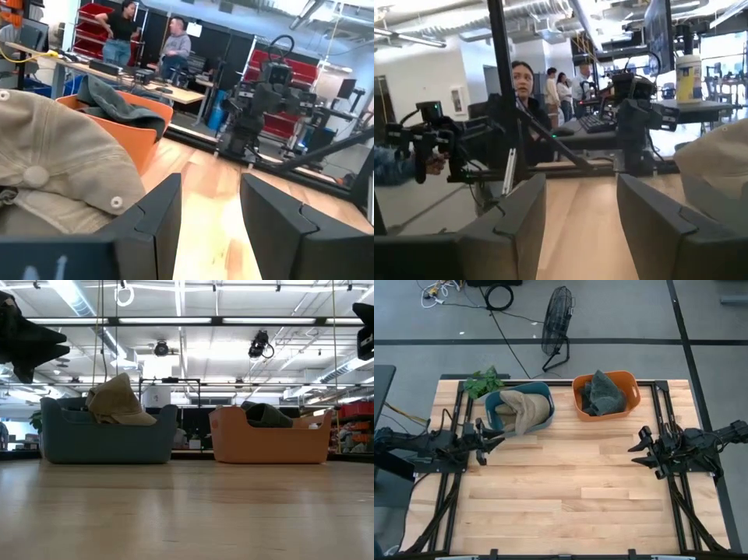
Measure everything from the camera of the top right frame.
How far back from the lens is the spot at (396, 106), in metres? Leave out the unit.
4.879

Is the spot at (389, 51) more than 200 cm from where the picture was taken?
yes

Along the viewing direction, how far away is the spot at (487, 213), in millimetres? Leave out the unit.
67

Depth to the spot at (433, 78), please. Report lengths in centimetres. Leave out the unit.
482.8

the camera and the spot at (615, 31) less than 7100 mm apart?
yes

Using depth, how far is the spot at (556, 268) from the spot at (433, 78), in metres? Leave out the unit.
5.246

